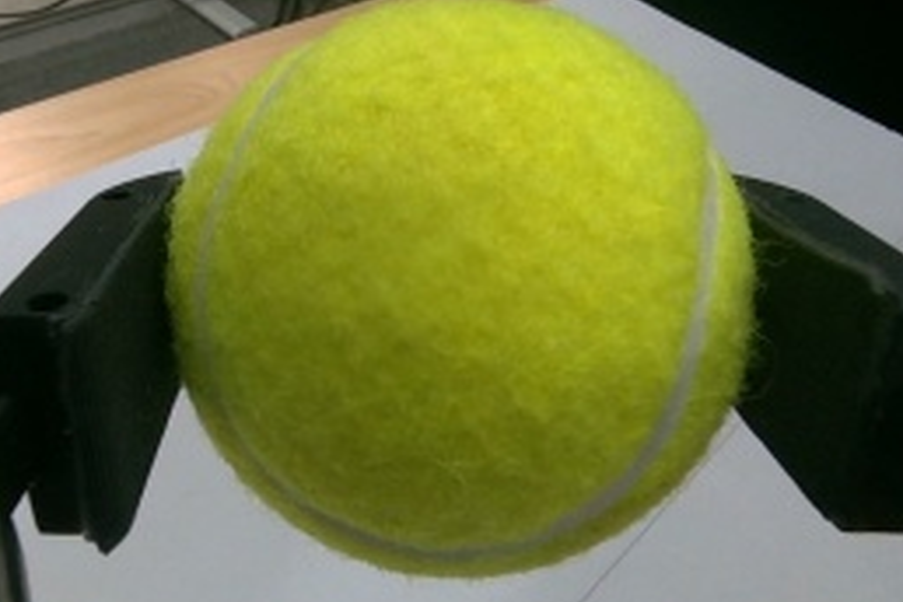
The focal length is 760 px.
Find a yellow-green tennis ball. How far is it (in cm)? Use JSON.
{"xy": [460, 246], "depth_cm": 7.6}
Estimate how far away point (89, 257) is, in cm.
8.5
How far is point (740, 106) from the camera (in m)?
0.524
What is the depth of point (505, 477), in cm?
8.0
